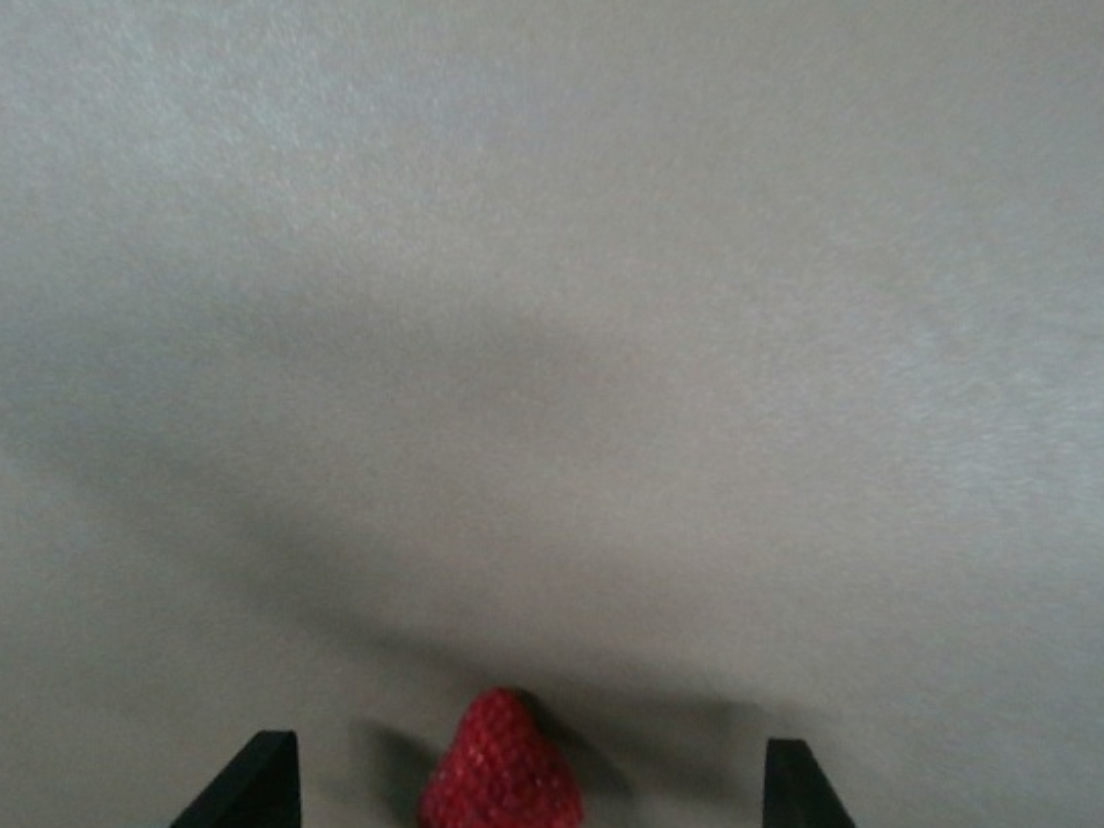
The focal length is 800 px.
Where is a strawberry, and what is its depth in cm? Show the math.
Position in the image: (501, 800)
Opposite edges: (422, 798), (579, 798)
Apparent size = 579 − 422 = 157 px
Actual size ≈ 2.9 cm
Depth = focal length × actual size / apparent size = 800 × 2.9 / 157 = 14.8 cm
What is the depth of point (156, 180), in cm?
15.0
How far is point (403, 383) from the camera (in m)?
0.151
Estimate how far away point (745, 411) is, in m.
0.147
